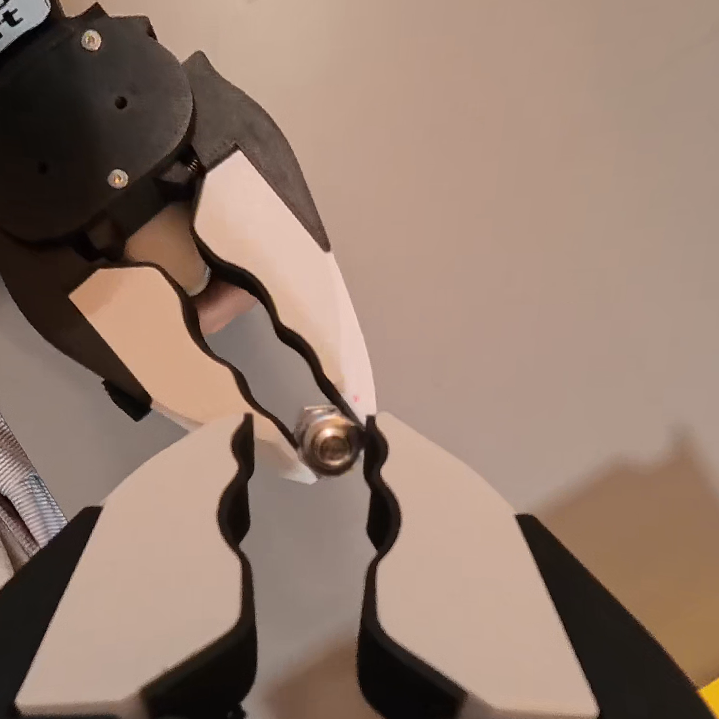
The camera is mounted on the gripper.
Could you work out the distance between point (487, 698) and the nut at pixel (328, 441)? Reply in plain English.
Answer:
It comes to 93 mm.
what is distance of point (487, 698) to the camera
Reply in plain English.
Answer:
Around 60 mm.
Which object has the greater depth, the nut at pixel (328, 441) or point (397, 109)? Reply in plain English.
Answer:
Point (397, 109) is further.
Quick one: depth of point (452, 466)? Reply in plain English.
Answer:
About 108 mm from the camera.
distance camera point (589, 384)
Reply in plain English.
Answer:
312 mm or so.
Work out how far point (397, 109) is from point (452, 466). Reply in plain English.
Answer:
Roughly 249 mm.
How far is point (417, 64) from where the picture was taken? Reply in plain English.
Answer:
Approximately 311 mm.
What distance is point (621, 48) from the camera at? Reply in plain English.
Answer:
Point (621, 48) sits about 326 mm away.
